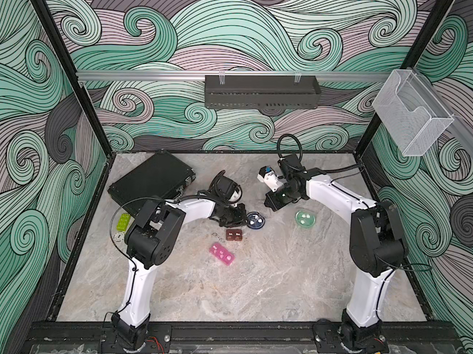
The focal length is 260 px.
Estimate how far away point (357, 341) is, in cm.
65.3
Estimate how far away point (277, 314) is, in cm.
79.8
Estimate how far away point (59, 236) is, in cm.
91.3
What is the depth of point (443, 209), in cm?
81.7
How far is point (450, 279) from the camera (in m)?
0.789
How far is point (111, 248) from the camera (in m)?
0.929
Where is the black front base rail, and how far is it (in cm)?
(245, 331), 77.3 cm
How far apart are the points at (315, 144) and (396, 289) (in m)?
0.666
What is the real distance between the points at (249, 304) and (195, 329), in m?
0.177
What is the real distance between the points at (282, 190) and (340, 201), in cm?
25.6
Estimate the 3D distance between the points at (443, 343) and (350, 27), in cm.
98.8
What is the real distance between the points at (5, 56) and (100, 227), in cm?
59.9
